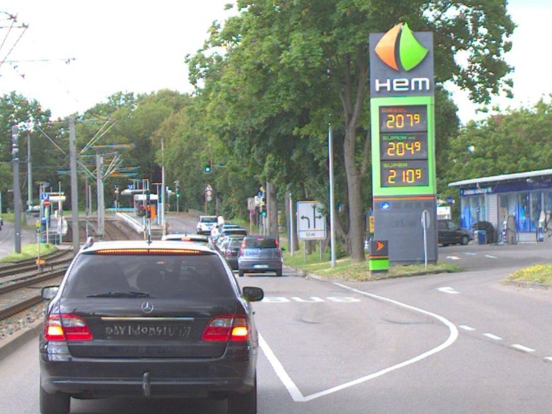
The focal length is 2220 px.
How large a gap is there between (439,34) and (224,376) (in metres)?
56.2

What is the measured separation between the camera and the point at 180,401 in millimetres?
17096

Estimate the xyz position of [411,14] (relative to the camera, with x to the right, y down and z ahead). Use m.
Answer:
(4.55, -6.42, 75.11)

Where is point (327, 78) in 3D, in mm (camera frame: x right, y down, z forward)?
(1725, -4288, 74625)

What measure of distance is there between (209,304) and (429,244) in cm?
5538

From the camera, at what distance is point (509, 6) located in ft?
247

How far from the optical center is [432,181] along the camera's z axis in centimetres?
7222

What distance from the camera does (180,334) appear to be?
16903mm

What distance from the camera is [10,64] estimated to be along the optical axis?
6032 cm

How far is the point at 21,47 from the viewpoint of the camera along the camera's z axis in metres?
60.3

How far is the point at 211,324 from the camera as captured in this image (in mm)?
16873

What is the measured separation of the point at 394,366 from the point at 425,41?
47.3 meters

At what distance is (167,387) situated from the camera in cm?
1668

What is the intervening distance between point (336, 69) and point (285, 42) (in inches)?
139

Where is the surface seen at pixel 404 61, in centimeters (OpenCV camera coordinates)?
(416, -467, 7231)

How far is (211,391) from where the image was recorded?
16.8m
